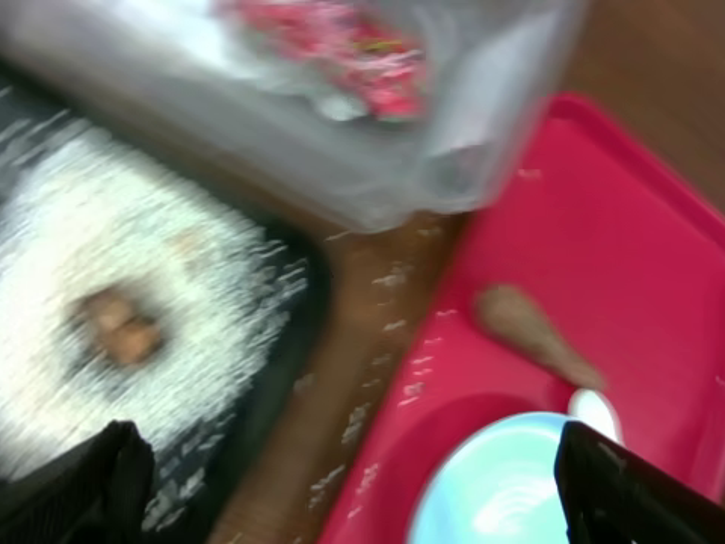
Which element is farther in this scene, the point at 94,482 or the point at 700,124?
the point at 700,124

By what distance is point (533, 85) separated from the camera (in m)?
0.23

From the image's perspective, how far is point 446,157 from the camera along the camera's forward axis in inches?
10.51

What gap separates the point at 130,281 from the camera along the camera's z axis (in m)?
0.26

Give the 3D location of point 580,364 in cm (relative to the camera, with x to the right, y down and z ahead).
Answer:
(15.2, 6.5, 34.4)

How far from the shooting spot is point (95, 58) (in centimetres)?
25.5

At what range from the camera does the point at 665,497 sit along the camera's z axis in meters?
0.07

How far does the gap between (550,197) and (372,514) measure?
25.2 centimetres

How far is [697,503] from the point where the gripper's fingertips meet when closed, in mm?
56

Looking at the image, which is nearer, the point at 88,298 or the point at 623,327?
the point at 88,298

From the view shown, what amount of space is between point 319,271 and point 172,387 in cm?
10.6

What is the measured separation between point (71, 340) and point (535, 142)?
0.33 metres

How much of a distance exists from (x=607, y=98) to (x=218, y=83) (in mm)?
305

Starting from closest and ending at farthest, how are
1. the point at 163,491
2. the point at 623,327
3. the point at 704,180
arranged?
1. the point at 163,491
2. the point at 623,327
3. the point at 704,180

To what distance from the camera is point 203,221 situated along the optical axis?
0.28 metres

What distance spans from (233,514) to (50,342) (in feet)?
0.45

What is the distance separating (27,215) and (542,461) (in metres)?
0.35

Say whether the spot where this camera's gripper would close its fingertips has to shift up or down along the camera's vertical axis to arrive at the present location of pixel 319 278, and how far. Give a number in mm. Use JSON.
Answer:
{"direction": "up", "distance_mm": 30}

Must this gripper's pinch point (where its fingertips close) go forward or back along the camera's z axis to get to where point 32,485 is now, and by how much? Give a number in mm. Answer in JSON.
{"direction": "back", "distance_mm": 29}

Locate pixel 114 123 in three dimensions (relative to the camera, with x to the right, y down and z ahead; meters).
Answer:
(-0.134, -0.080, 0.261)

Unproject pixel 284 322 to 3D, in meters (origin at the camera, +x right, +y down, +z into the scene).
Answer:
(-0.046, 0.030, 0.290)

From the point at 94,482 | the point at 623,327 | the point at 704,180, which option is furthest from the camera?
the point at 704,180

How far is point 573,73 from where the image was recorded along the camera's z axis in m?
0.38

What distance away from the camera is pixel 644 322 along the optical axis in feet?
1.28

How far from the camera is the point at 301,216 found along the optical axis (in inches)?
11.69

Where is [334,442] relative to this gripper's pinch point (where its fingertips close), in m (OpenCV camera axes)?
(-0.015, 0.070, 0.204)
